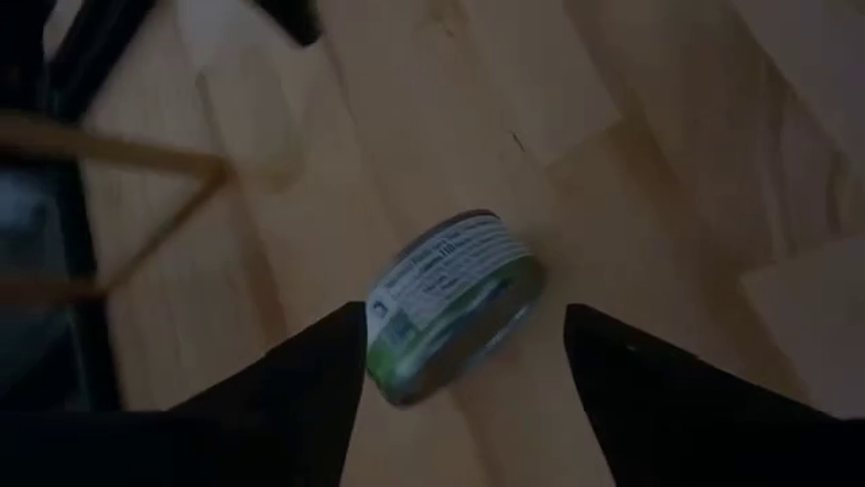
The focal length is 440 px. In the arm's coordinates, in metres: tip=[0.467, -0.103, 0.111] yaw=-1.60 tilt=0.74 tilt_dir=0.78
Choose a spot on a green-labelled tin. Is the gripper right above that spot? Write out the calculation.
Green-labelled tin: pixel (454, 292)
Where the gripper would land: (586, 317)
Gap right in the image: about -0.021 m
Gap up in the image: about 0.008 m
Image right, in the arm's axes = (cos(yaw), sin(yaw)) = (cos(-1.60), sin(-1.60)) = (-0.029, -1.000)
Image up, in the arm's axes = (-sin(yaw), cos(yaw)) = (1.000, -0.029)
Move = gap right * image right + gap up * image up = -0.021 * (-0.029, -1.000) + 0.008 * (1.000, -0.029) = (0.009, 0.021) m
Target = tip + move = (0.467, -0.103) + (0.009, 0.021) = (0.476, -0.082) m
Distance to move = sqrt(0.009^2 + 0.021^2) = 0.023 m
Lined up (within 0.02 m)? 0.023 >= 0.02, so no
